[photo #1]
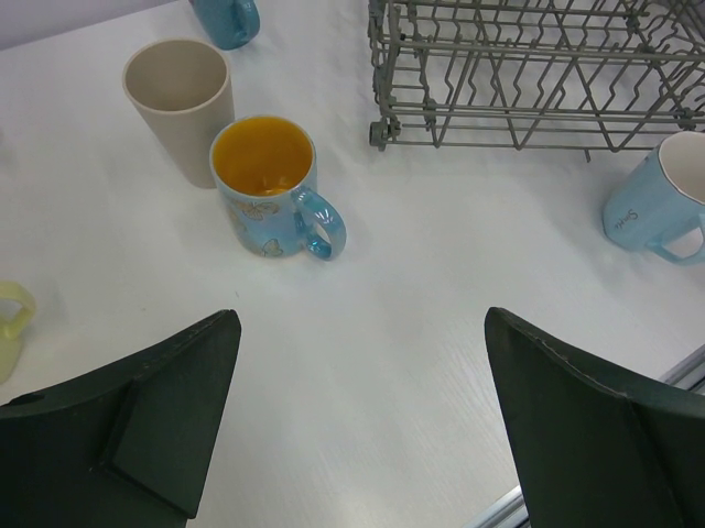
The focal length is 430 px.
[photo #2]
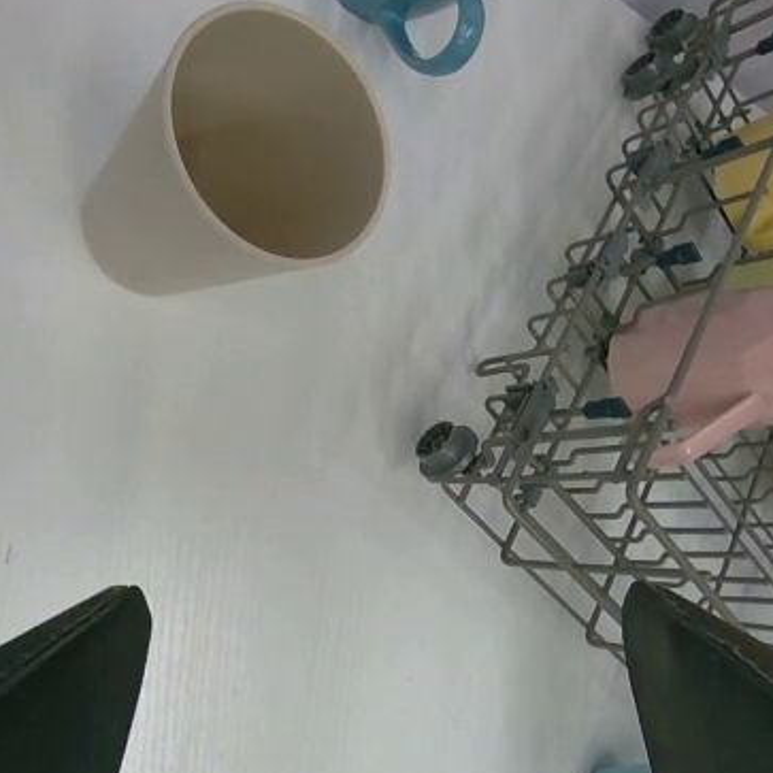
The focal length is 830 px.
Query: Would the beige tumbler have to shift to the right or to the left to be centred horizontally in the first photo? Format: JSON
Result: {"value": "right"}
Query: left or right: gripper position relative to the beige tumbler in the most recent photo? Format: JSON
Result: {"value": "right"}
